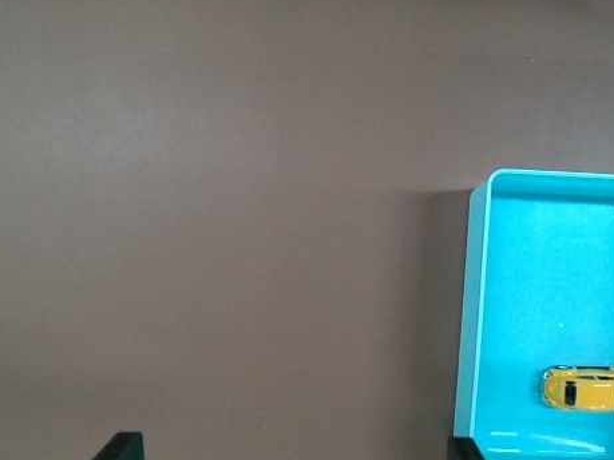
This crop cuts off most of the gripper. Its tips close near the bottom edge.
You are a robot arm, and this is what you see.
[request] how far is the hand from the bin at [475, 312] at the finger tips
Use centimeters.
[reply] roughly 35.7 centimetres
